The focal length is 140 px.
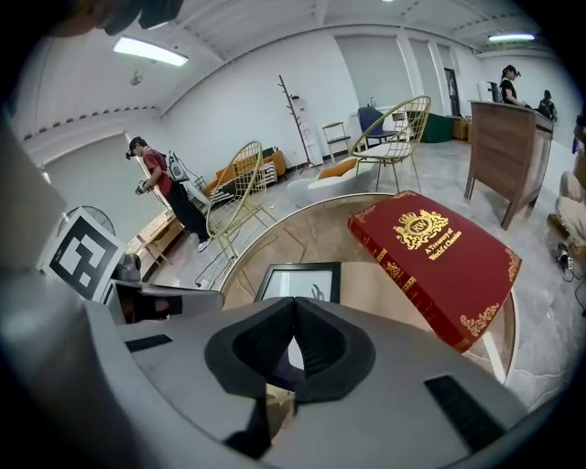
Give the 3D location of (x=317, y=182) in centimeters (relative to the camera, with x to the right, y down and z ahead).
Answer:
(15.9, -33.4, 100.3)

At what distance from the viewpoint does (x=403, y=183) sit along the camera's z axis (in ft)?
3.737

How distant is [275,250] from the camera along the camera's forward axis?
443 millimetres

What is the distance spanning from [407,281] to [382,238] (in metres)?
0.078

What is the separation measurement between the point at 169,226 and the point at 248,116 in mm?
2488

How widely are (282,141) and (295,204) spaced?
6.060ft

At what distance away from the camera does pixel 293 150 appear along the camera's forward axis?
2688mm

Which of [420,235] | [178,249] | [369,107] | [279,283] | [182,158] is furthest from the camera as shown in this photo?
[182,158]

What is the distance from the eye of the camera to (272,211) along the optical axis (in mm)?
1650

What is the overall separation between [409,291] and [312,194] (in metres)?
0.974

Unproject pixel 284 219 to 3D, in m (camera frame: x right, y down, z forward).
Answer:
(-0.039, -0.027, 0.461)

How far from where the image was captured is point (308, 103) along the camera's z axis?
2064 millimetres

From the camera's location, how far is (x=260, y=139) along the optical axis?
8.381ft

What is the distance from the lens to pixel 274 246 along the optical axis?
1.456 ft

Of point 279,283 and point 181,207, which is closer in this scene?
point 279,283

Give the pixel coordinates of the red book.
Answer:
(439,252)

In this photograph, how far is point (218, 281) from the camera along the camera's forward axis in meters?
0.990

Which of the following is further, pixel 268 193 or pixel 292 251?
pixel 268 193
